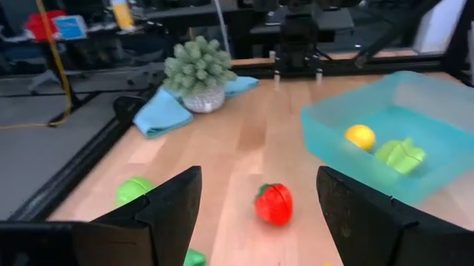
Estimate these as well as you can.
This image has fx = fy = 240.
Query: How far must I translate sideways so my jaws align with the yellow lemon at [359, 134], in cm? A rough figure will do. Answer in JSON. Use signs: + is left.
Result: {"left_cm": -17}
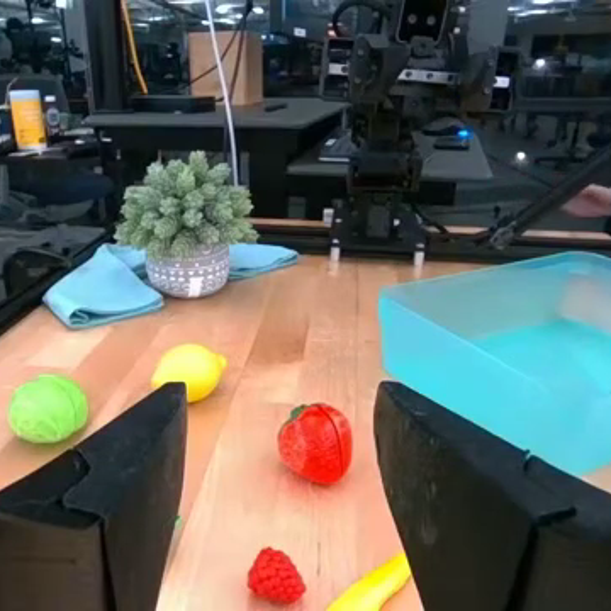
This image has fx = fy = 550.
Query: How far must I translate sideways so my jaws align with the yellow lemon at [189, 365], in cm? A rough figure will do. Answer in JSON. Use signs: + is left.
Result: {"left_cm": 4}
